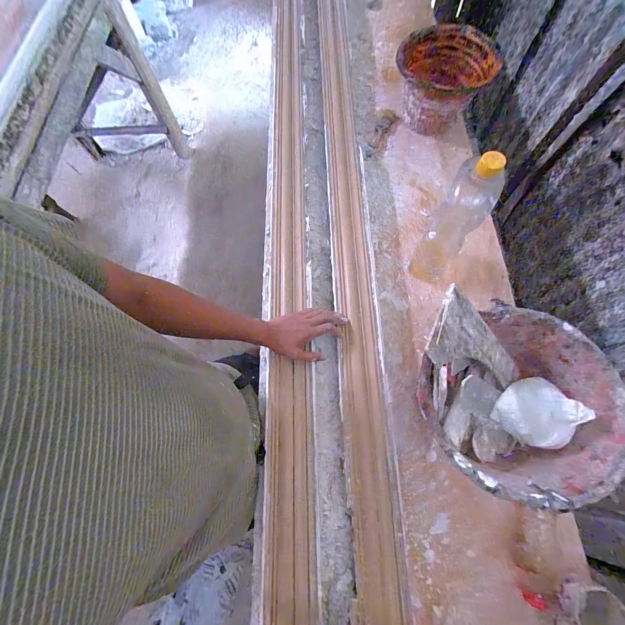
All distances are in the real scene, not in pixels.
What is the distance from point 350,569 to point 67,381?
549mm

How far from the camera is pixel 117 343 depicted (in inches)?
11.51

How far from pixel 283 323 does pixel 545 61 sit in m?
1.45

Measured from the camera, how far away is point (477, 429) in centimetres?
47.1

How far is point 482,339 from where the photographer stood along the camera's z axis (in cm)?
42.9

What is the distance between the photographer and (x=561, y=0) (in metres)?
0.94

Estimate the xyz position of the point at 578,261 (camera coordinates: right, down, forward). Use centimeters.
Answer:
(90.6, -17.2, 94.2)

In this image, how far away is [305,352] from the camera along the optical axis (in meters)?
0.57

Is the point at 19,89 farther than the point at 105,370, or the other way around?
the point at 19,89

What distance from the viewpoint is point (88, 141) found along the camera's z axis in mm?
1814

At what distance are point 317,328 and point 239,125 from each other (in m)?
2.24

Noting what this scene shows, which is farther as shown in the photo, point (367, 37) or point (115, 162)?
point (115, 162)

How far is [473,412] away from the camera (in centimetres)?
43.7

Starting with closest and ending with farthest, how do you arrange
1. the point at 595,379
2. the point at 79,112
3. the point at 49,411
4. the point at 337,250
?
1. the point at 49,411
2. the point at 595,379
3. the point at 337,250
4. the point at 79,112

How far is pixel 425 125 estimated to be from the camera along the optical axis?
0.79 m

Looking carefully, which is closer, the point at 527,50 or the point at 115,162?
the point at 527,50

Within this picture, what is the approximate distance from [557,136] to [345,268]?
3.228 ft

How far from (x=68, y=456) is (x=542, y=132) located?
5.013ft

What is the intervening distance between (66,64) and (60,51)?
62mm

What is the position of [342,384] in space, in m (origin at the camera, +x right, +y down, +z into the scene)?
(0.062, 0.151, 0.581)

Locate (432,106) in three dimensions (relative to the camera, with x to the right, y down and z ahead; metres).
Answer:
(0.315, -0.543, 0.730)

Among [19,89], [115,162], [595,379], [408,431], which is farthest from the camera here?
[115,162]

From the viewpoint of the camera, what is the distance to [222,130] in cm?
214.7
